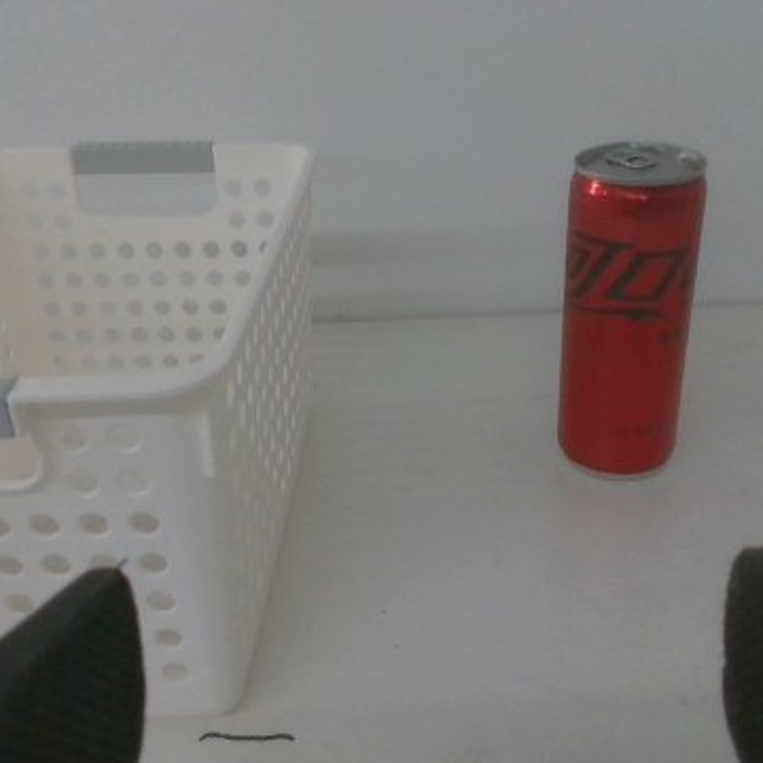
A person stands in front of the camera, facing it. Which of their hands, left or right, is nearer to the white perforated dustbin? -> Right.
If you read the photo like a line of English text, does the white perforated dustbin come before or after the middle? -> Before.
